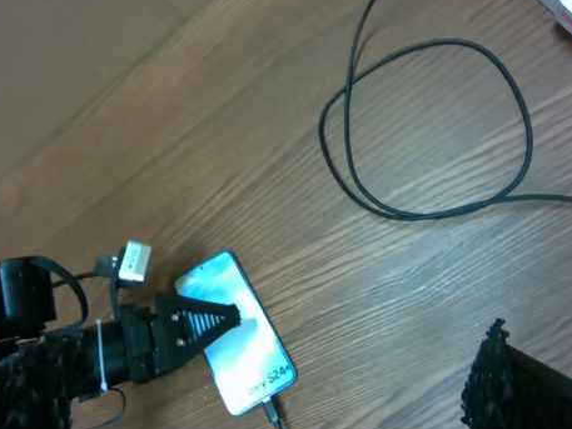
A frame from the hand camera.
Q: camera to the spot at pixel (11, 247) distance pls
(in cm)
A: 63.6 cm.
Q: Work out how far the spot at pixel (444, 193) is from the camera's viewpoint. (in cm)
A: 38.6 cm.
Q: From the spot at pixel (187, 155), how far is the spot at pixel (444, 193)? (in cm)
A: 31.6 cm.
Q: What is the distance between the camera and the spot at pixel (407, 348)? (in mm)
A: 375 mm.
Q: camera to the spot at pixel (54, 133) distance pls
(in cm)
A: 64.4 cm.
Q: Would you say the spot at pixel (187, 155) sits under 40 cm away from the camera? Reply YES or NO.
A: NO.
